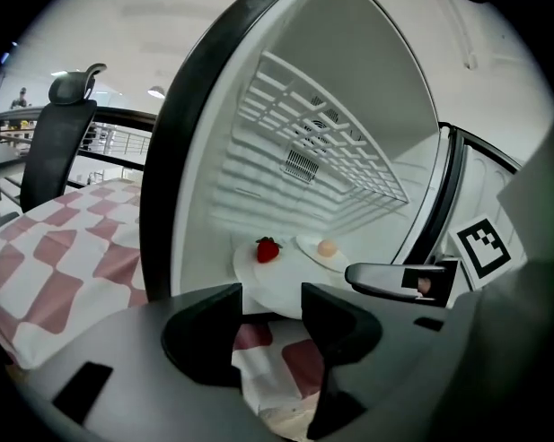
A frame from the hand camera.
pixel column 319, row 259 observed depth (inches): 10.8
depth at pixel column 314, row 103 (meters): 0.244
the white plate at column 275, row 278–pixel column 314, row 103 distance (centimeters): 36.3
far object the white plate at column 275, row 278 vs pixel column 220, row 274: white plate at column 275, row 278
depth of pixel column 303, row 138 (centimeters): 19.6
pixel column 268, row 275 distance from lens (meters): 0.178
